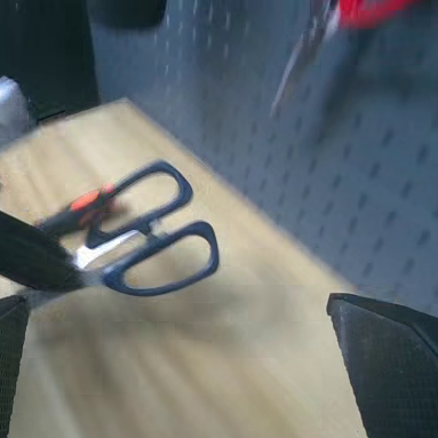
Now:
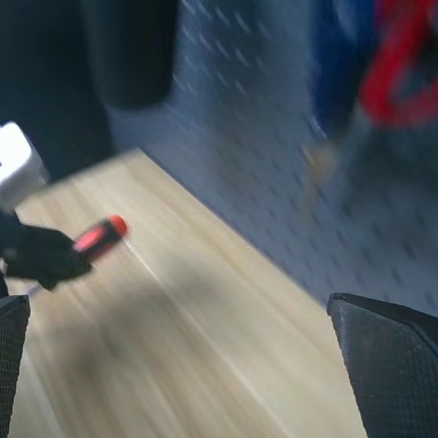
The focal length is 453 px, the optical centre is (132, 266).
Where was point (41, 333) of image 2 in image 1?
hidden
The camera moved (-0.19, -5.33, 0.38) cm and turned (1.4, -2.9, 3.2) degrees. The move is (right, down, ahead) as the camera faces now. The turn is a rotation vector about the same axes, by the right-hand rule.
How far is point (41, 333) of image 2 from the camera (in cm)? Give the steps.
Match in image 1: hidden, so can't triangulate
Depth: about 41.7 cm
